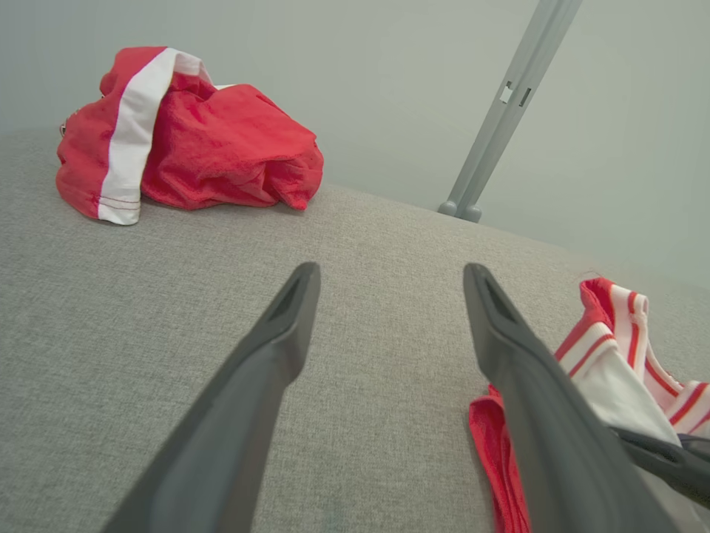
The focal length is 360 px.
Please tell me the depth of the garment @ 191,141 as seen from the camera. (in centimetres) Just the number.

27.2

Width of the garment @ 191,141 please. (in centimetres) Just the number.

12.3

